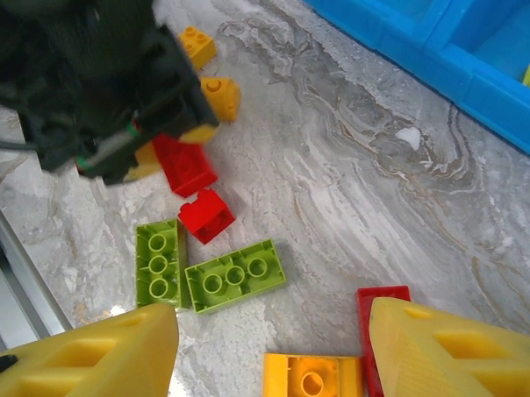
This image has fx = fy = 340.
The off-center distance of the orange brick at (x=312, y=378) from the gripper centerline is 2.5 centimeters to the right.
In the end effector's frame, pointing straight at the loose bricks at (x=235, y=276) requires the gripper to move down.
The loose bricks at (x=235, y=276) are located 14.8 centimeters from the end effector's fingertips.
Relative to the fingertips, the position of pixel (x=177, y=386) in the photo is lower.
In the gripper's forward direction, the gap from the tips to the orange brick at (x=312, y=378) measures 6.6 centimeters.
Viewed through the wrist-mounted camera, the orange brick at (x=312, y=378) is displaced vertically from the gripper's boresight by 11.8 centimeters down.
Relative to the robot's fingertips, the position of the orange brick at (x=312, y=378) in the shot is lower.
